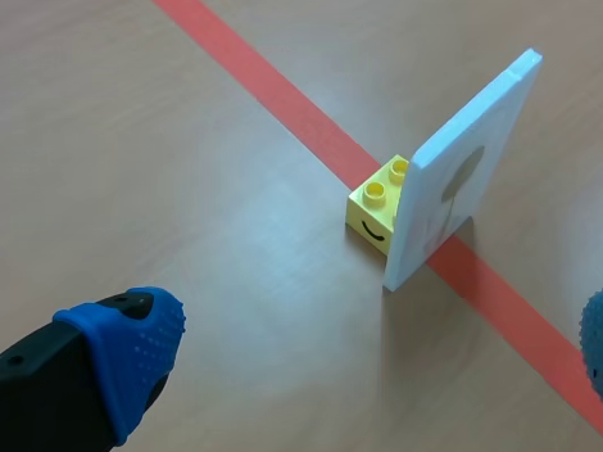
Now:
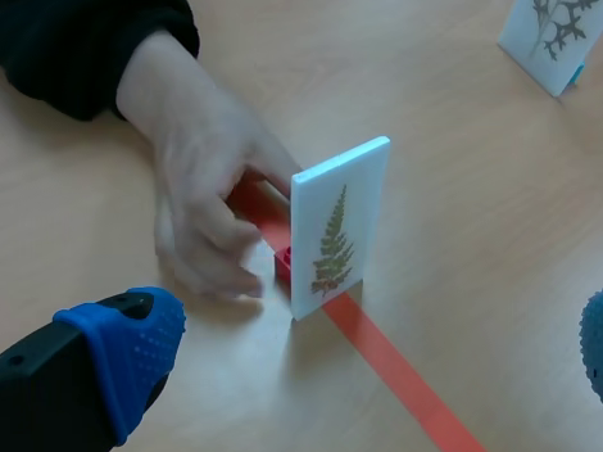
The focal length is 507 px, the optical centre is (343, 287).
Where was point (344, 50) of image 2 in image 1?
out of view
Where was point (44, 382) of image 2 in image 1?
on the gripper
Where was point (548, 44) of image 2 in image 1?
out of view
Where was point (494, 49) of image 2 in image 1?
out of view
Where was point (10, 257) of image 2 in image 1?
out of view
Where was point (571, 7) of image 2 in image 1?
out of view
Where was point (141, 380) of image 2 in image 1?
on the gripper
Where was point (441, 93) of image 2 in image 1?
out of view
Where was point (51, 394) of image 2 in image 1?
on the gripper
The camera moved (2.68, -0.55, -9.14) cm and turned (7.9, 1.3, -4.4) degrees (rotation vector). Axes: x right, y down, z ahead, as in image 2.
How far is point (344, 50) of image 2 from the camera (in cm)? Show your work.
Same point in image 1: out of view, so can't triangulate
Estimated depth: about 42.4 cm
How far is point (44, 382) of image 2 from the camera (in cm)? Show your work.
Same point in image 1: it moves with the camera, so can't triangulate
Estimated depth: about 7.6 cm
